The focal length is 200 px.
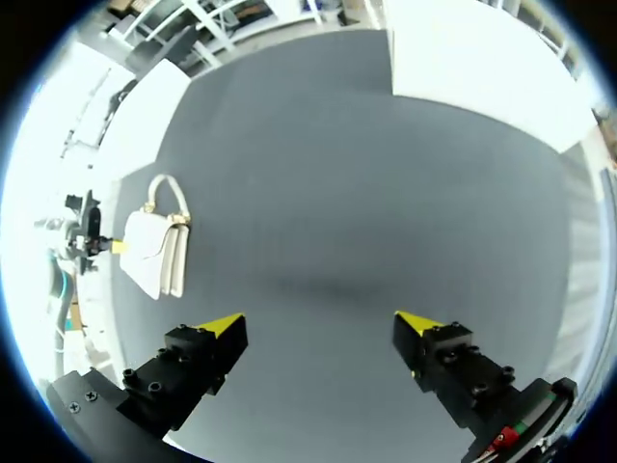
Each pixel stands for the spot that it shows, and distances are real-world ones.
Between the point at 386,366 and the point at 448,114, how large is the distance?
36.3 cm

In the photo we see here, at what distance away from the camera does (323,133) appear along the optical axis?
10.40 inches

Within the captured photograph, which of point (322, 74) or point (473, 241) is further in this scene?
point (322, 74)

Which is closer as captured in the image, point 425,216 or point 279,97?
point 425,216

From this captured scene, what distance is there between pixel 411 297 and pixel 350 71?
368 millimetres

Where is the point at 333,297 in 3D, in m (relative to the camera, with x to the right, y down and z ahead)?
(0.017, 0.069, 0.237)

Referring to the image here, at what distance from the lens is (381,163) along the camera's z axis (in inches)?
9.40

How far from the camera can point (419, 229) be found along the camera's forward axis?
0.719ft

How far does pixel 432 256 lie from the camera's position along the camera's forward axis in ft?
0.70

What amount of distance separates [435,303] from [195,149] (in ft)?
1.60

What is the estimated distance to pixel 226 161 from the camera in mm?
306

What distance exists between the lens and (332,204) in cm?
25.0

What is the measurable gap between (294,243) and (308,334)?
11.7 cm

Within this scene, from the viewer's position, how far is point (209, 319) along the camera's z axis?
0.28m

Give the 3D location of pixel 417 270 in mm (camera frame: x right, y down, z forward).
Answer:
(115, 36, 215)

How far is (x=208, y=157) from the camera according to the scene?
0.32m

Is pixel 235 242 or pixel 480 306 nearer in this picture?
pixel 480 306

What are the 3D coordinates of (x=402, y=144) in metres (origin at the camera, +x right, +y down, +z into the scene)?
(0.111, -0.126, 0.234)

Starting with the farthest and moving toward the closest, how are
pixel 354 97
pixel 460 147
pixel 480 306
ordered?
pixel 354 97
pixel 460 147
pixel 480 306

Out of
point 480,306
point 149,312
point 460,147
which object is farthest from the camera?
point 149,312

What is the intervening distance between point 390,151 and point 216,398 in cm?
50.9

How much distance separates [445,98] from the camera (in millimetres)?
210

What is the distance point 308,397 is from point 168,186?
48.0cm
